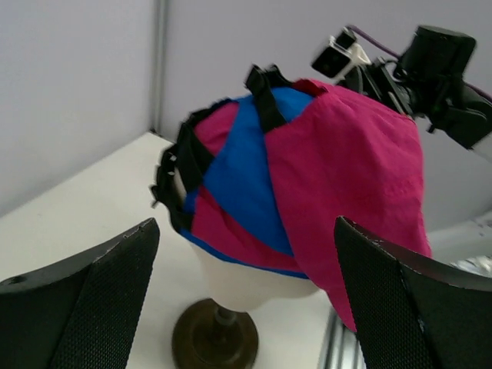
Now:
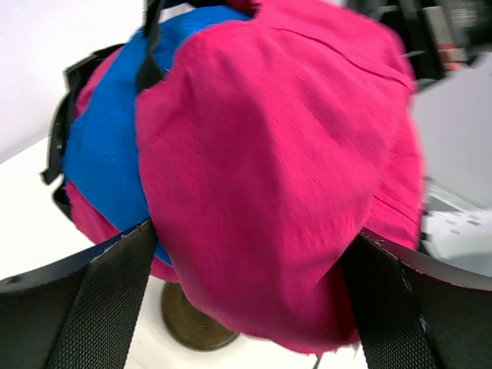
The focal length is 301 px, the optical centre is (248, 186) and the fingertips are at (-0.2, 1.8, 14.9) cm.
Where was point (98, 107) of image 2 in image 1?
[235, 141]
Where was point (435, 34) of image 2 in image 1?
[397, 107]
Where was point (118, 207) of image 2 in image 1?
[248, 204]
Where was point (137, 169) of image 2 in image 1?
[268, 176]
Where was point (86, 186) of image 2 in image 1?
[224, 192]
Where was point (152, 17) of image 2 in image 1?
[264, 91]
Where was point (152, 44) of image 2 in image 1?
[272, 104]
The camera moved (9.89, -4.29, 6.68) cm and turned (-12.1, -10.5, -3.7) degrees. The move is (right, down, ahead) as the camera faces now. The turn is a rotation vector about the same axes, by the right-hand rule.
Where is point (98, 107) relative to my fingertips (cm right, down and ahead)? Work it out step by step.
In image 1: (235, 141)
Lens distortion: small
Without the rotation = (235, 141) rotated by (12.1, 10.5, 3.7) degrees = (297, 73)
Parallax in x = 297 - 98 = 199 px
Pixels from centre = 297 - 248 = 49 px
Depth = (focal length * move right - pixels from centre * move ahead) / parallax = (301 * 9.89 - 49 * 6.68) / 199 = (2976.89 - 327.32) / 199 = 2649.57 / 199 = 13.3 cm
Right of the camera = (x - centre x) * depth / focal length = (98 - 248) * 13.3 / 301 = -6.6 cm
Down from the camera = (y - centre y) * depth / focal length = (107 - 186) * 13.3 / 301 = -3.5 cm
From the fingertips = (right, down, depth) - fingertips = (-6.6, -3.5, 13.3) - (-0.2, 1.8, 14.9) = (-6.4, -5.3, -1.6) cm
Would closing now pinch that exact spot? no
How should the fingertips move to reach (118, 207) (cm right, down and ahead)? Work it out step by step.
In image 1: (248, 204)
Lens distortion: small
Without the rotation = (248, 204) rotated by (12.1, 10.5, 3.7) degrees = (305, 141)
Parallax in x = 305 - 118 = 187 px
Pixels from centre = 305 - 248 = 57 px
Depth = (focal length * move right - pixels from centre * move ahead) / parallax = (301 * 9.89 - 57 * 6.68) / 187 = (2976.89 - 380.76) / 187 = 2596.13 / 187 = 13.9 cm
Right of the camera = (x - centre x) * depth / focal length = (118 - 248) * 13.9 / 301 = -6.0 cm
Down from the camera = (y - centre y) * depth / focal length = (207 - 186) * 13.9 / 301 = 1.0 cm
From the fingertips = (right, down, depth) - fingertips = (-6.0, 1.0, 13.9) - (-0.2, 1.8, 14.9) = (-5.8, -0.8, -1.0) cm
Would closing now pinch that exact spot? no
